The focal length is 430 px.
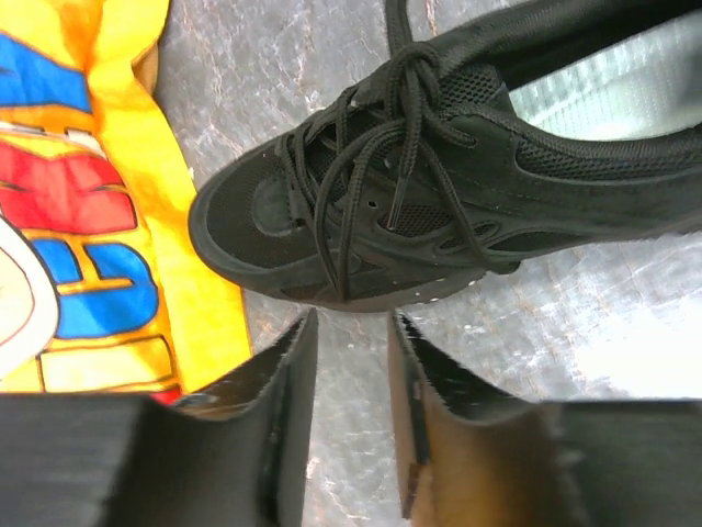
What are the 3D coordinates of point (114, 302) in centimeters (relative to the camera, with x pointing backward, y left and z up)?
(-23.9, 13.6, -2.1)

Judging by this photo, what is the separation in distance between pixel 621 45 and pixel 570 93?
0.90 inches

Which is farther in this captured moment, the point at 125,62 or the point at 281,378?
the point at 125,62

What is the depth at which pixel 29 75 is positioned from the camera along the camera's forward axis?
0.257 meters

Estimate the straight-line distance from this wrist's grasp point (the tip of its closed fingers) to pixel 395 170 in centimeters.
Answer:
5.3

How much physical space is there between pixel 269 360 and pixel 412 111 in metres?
0.082

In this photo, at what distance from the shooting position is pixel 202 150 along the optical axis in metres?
0.303

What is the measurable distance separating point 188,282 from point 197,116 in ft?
0.399

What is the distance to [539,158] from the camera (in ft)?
0.434

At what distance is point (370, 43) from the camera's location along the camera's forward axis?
10.15 inches

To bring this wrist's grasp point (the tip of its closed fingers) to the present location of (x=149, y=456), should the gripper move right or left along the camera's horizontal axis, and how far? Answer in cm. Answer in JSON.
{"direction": "left", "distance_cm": 1.6}

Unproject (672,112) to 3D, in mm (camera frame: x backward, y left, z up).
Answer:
(-156, -116, 56)

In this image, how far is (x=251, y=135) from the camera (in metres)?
0.288

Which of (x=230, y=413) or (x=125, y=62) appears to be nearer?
(x=230, y=413)

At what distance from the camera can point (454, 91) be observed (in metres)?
0.136

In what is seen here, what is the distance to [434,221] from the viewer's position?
0.163 meters

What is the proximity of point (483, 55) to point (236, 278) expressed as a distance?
15.8 cm

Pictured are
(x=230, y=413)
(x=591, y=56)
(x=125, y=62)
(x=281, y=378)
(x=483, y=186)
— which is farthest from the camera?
(x=125, y=62)

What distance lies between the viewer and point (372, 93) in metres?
0.145

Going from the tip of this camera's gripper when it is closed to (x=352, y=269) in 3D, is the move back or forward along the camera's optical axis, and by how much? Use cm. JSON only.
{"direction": "forward", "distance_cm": 4.8}

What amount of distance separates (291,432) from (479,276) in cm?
14.1

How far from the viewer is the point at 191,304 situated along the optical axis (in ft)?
0.895

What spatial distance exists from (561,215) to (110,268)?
0.761 feet

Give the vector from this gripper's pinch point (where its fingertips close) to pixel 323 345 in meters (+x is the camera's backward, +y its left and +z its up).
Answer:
(-0.118, 0.020, -0.031)

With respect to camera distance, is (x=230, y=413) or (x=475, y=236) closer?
(x=230, y=413)

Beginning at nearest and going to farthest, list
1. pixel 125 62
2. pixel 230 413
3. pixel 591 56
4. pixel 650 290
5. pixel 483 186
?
pixel 230 413
pixel 483 186
pixel 591 56
pixel 650 290
pixel 125 62

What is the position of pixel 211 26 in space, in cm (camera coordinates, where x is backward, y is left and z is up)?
(-30.2, 10.4, 16.9)
